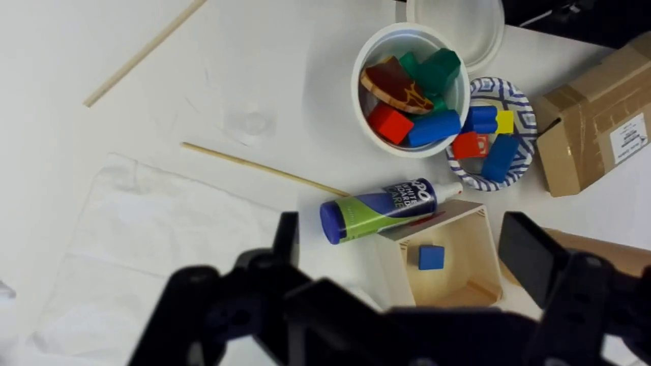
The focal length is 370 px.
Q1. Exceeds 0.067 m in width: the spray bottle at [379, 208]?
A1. No.

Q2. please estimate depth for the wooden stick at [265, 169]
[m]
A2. 0.438 m.

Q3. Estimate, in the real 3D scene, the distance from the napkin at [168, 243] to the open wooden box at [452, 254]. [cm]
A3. 36.3 cm.

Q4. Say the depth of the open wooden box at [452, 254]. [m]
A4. 0.513 m.

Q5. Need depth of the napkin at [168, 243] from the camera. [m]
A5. 0.414 m.

